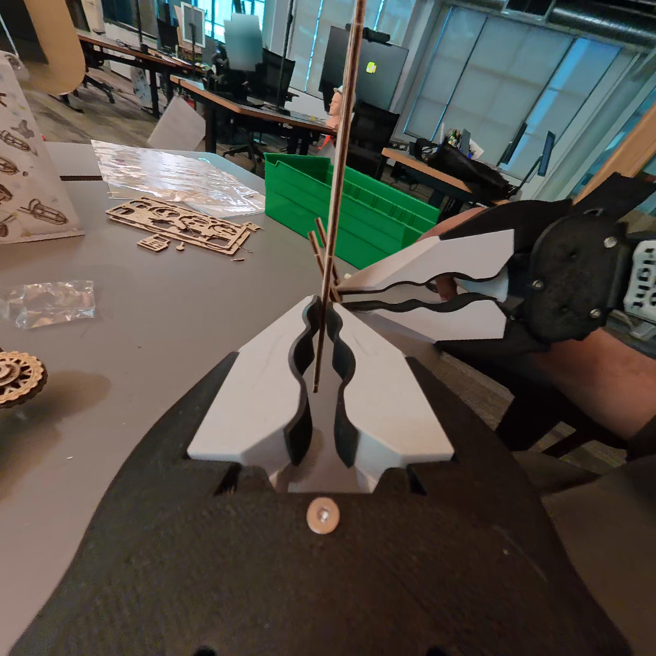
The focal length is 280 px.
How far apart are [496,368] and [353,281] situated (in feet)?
0.889

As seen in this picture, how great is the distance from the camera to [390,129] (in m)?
2.790

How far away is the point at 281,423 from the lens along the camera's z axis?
0.071 metres

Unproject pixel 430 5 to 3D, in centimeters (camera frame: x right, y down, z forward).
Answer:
(173.6, -547.5, 466.9)

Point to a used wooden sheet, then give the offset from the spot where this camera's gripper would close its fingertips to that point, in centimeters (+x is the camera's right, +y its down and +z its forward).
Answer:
(184,223), offset (-20.9, -13.7, 24.8)

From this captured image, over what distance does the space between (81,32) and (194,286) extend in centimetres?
478.8

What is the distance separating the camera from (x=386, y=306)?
162 mm

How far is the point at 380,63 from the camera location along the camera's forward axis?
4.702 m

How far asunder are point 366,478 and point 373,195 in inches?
22.11

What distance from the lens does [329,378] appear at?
0.275m

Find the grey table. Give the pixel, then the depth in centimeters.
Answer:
(141, 355), 23.3 centimeters

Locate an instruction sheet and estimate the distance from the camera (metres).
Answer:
(28, 177), 0.287 metres

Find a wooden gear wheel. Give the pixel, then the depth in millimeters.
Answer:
(17,376), 161 millimeters

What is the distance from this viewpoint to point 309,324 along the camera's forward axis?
0.114 m

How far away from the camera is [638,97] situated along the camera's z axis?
3.818m

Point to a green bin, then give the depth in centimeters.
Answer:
(355, 220), 43.4 centimeters

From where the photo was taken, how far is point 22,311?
0.230m

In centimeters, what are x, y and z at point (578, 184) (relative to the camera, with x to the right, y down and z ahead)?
(389.3, -222.7, 427.5)

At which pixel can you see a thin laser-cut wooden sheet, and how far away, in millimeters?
[341, 149], 110 millimeters

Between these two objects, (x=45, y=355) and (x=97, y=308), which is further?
(x=97, y=308)

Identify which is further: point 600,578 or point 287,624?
point 600,578

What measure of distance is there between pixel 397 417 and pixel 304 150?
3.545m

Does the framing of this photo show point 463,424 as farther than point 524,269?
No
